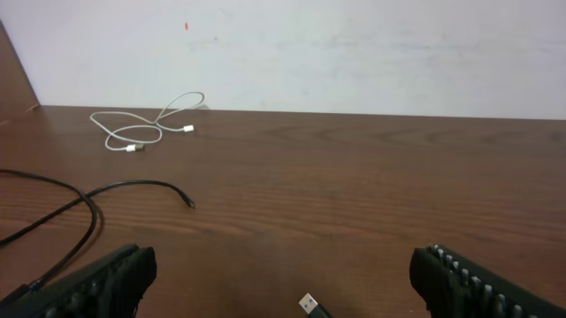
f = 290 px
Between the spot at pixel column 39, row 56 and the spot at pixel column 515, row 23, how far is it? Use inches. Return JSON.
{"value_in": 35.8}
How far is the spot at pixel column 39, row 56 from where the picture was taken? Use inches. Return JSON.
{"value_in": 22.4}
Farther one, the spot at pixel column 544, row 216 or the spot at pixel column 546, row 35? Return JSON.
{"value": "spot at pixel column 546, row 35"}
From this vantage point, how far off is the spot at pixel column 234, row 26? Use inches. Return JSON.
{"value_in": 20.9}
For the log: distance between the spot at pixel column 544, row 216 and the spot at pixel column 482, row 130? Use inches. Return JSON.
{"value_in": 9.8}
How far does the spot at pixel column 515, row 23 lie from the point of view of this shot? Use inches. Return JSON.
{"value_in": 20.2}
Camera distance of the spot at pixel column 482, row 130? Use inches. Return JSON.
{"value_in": 21.9}
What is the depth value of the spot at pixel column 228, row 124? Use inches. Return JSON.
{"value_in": 21.8}
